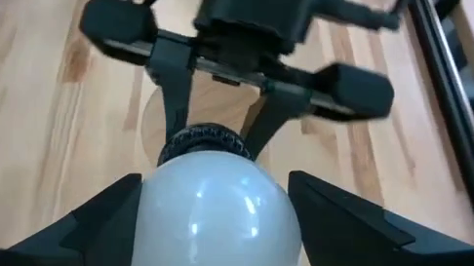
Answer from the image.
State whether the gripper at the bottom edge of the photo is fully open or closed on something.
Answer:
Closed on a rounded object
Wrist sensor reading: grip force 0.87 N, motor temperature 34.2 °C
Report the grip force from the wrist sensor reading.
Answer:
0.87 N
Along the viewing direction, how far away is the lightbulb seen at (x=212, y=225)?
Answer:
The depth is 9.3 centimetres.
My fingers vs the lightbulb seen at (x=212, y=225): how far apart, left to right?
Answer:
Close to 0.6 centimetres left.
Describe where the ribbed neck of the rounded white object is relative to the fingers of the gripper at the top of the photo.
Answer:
The ribbed neck is between the two fingers of the upper gripper.
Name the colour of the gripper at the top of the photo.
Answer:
Black
